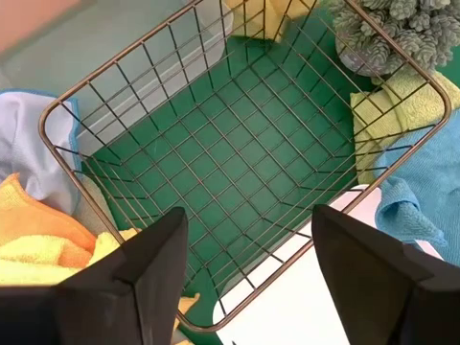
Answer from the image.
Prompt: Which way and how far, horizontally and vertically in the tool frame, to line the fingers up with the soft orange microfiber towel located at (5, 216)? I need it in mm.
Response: left 214 mm; down 87 mm

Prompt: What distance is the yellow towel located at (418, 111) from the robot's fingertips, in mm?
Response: around 329 mm

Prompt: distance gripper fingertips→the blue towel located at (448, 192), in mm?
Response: around 321 mm

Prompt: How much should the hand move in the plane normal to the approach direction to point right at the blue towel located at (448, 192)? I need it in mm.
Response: right 234 mm; down 79 mm

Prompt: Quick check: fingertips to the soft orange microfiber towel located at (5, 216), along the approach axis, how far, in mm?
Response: around 165 mm

